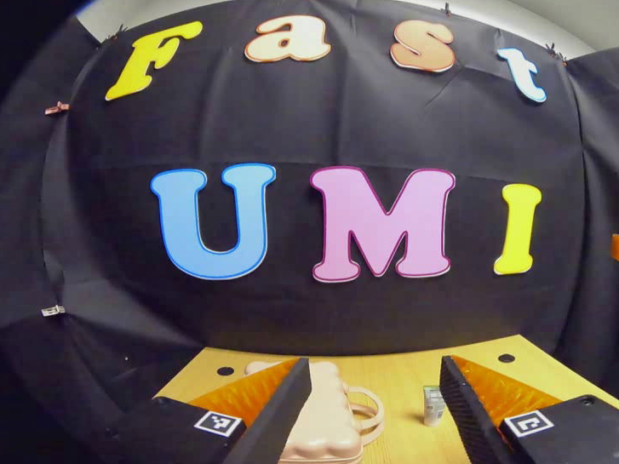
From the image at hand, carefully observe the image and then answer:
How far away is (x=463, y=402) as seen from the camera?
0.262 feet

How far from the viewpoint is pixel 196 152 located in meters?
0.65

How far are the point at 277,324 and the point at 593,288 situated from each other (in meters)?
1.13

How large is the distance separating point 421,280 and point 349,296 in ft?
0.66

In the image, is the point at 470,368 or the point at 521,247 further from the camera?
the point at 521,247

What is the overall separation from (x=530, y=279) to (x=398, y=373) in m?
0.54

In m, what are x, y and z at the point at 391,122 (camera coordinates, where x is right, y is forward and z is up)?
(0.192, 0.614, 0.318)

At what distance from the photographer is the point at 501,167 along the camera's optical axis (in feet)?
2.02

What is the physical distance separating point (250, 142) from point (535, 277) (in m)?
0.96

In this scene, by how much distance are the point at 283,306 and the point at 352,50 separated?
814 mm

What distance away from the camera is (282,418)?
3.67 inches

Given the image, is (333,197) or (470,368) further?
(333,197)

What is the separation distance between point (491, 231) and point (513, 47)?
804mm

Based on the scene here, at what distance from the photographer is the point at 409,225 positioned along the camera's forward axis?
63.7 cm

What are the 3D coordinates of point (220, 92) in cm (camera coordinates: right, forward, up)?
(-26.5, 62.5, 41.8)

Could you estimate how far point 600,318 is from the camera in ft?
1.74

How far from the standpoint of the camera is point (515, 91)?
575mm

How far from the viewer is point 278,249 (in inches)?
26.72

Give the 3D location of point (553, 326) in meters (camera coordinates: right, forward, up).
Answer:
(0.864, 0.636, -0.408)

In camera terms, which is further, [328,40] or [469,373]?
[328,40]

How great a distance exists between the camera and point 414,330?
2.286 ft
